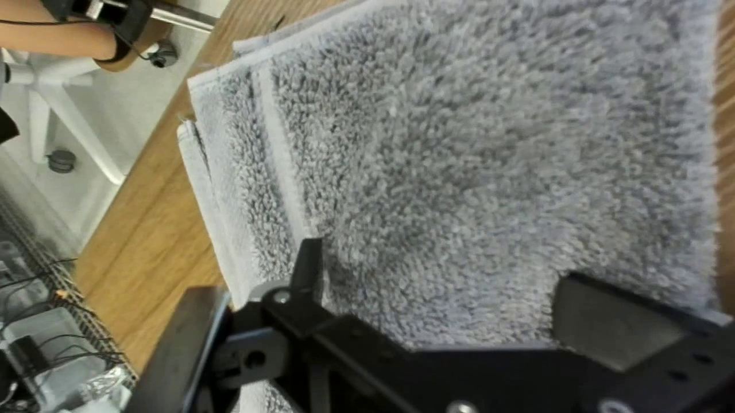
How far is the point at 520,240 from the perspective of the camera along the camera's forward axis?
0.466ft

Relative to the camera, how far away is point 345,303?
166 millimetres

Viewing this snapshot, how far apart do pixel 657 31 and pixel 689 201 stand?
0.158 ft

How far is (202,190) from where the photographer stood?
0.633 ft

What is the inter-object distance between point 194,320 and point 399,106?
0.299 feet

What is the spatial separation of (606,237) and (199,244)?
0.175 m

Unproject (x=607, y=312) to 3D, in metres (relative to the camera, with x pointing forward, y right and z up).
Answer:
(0.124, 0.070, -0.031)

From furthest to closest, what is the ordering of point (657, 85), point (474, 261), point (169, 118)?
point (169, 118) → point (474, 261) → point (657, 85)

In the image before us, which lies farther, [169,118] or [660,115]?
[169,118]

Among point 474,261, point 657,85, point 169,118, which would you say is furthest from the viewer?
point 169,118

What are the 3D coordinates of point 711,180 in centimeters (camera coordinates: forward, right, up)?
(11.7, 9.5, 0.8)

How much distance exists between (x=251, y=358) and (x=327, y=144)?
0.081 metres

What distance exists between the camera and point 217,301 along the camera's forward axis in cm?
10.9

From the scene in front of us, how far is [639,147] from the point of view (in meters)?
0.123

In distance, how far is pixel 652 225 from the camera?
124 mm

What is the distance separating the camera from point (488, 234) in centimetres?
14.4

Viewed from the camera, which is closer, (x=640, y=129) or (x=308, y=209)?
(x=640, y=129)

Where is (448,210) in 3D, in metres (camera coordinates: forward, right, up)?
(0.147, 0.028, -0.001)

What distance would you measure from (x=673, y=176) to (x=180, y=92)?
0.631 feet

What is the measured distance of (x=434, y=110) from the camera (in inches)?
5.47

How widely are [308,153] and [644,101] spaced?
0.111m

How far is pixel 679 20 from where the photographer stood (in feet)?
0.370

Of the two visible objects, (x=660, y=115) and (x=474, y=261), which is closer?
(x=660, y=115)
